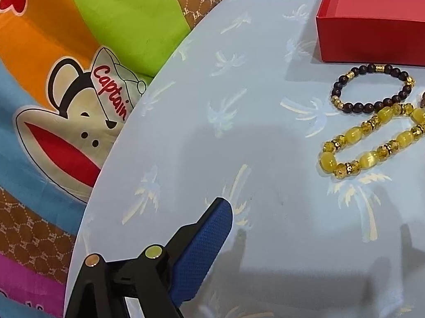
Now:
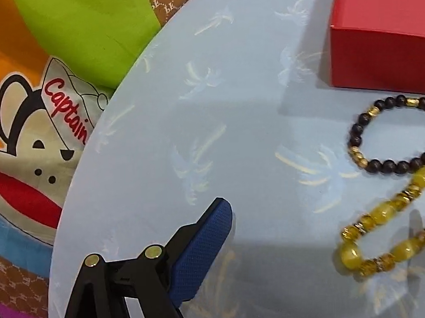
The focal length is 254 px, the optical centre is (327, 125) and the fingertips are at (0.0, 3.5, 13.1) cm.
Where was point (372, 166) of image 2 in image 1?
[346, 107]
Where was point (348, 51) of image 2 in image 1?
[332, 34]
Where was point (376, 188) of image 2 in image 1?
[350, 121]
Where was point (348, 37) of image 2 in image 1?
[330, 23]
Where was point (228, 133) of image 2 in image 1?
[248, 94]
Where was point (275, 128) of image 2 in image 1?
[281, 88]
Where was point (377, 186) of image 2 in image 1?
[351, 120]
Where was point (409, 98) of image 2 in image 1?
[377, 65]
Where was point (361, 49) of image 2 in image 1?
[339, 32]
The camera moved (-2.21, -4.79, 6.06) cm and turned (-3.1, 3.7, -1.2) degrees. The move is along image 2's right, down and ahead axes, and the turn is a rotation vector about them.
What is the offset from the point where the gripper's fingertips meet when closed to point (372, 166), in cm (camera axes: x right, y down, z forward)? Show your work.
Same point in image 1: (346, 107)
Lens distortion: small
Without the rotation = (346, 107) rotated by (3.1, -3.7, 1.2) degrees = (330, 93)
Disparity in y = 93 - 166 = -73 px
Pixels from centre = 93 - 125 = -32 px
Depth = (focal length * move down - pixels from centre * move ahead) / disparity = (254 * (-4.79) - (-32) * 6.06) / (-73) = (-1216.66 - (-193.92)) / (-73) = -1022.74 / (-73) = 14.0 cm
Right of the camera = (x - centre x) * depth / focal length = (372 - 327) * 14.0 / 254 = 2.5 cm
Down from the camera = (y - centre y) * depth / focal length = (166 - 125) * 14.0 / 254 = 2.3 cm
From the fingertips = (right, down, depth) - fingertips = (2.5, 2.3, 14.0) - (0.0, 3.5, 13.1) = (2.5, -1.2, 0.9) cm
Between the fingers? maybe
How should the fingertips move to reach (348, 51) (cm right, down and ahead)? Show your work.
Same point in image 1: (332, 34)
Lens distortion: too large to triangulate
Estimated depth: about 14.7 cm
Right of the camera = (x - centre x) * depth / focal length = (348 - 327) * 14.7 / 254 = 1.2 cm
Down from the camera = (y - centre y) * depth / focal length = (51 - 125) * 14.7 / 254 = -4.3 cm
From the fingertips = (right, down, depth) - fingertips = (1.2, -4.3, 14.7) - (0.0, 3.5, 13.1) = (1.2, -7.8, 1.6) cm
Between the fingers? no
